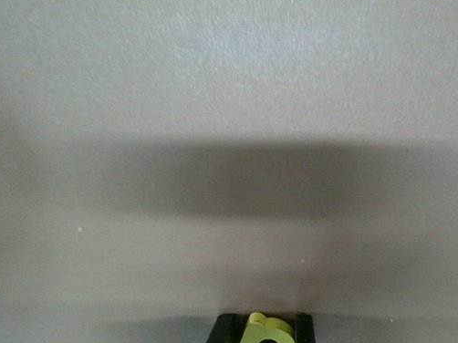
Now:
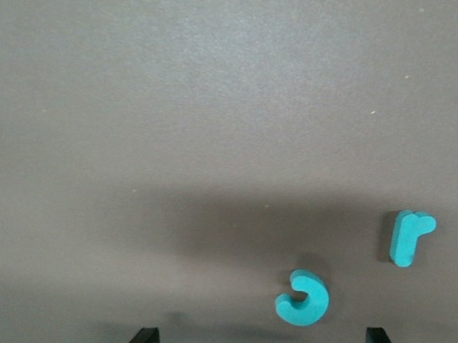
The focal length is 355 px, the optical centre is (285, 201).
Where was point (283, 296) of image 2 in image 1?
out of view
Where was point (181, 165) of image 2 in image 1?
[438, 293]
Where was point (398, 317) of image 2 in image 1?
out of view
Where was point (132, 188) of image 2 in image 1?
[390, 320]
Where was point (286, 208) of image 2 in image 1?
out of view
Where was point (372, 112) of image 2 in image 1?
out of view
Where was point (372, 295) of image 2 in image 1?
out of view
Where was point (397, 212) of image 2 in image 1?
out of view
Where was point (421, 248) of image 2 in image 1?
out of view
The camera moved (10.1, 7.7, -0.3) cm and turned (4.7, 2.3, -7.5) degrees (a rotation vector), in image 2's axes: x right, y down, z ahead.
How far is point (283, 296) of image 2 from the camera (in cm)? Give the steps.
Same point in image 1: out of view, so can't triangulate
Estimated depth ≈ 16.7 cm
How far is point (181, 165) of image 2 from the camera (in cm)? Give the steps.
Same point in image 1: (438, 293)
Lens distortion: small
With the camera's turn undone = (438, 293) rotated by (-4.7, -2.3, 7.5) degrees = (410, 342)
Parallax in x = 410 - 181 = 229 px
Pixels from centre = 410 - 285 = 125 px
Depth = (focal length × move right - pixels from centre × move ahead) / parallax = (355 × 10.1 - 125 × (-0.3)) / 229 = (3585.5 - (-37.5)) / 229 = 3623 / 229 = 15.8 cm
